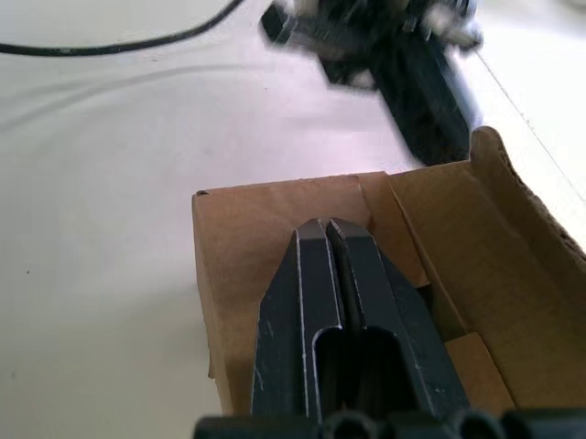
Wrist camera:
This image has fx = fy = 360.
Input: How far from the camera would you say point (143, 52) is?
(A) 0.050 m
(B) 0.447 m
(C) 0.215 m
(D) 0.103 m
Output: C
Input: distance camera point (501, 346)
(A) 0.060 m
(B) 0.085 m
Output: B
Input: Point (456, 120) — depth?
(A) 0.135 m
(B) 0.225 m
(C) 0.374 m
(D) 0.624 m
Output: A
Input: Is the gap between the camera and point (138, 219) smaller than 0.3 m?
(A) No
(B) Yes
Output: B
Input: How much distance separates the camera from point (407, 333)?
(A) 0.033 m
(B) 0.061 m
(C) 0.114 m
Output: B
